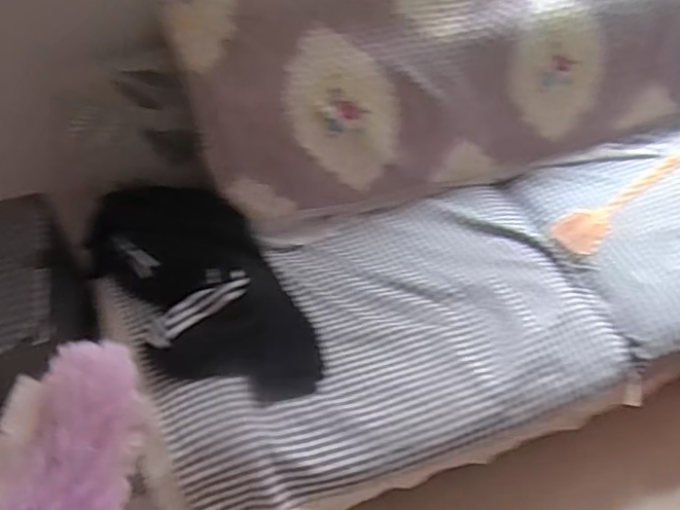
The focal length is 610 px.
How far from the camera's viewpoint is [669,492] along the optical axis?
1.479 m

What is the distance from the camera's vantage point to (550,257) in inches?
60.78

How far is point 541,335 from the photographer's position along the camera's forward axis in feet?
4.437

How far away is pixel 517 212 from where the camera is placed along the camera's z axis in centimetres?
164.5

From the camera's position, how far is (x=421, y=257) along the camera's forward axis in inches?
59.41

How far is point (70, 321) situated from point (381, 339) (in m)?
0.636

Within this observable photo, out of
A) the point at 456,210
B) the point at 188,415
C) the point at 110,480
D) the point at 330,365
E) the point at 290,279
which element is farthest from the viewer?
the point at 456,210

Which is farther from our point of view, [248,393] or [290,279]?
[290,279]

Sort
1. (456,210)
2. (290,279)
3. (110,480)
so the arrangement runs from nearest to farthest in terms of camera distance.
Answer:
(110,480), (290,279), (456,210)

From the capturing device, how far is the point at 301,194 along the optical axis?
5.068 ft

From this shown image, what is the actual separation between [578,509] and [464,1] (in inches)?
48.89

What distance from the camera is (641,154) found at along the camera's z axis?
5.928ft

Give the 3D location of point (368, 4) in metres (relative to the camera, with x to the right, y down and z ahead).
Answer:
(0.069, -0.602, 1.479)

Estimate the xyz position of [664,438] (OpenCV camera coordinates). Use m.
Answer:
(0.792, 0.449, 1.503)

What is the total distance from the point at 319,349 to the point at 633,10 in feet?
4.033

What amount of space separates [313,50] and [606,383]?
1.007 metres

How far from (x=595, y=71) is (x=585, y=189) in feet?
1.053

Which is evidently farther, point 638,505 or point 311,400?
point 638,505

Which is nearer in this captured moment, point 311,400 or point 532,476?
point 311,400

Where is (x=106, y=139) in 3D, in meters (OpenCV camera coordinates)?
(-0.567, -0.281, 1.493)

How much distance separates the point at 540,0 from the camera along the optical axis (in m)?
1.593

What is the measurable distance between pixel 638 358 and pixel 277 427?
0.818 meters

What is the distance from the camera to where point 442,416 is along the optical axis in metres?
1.239
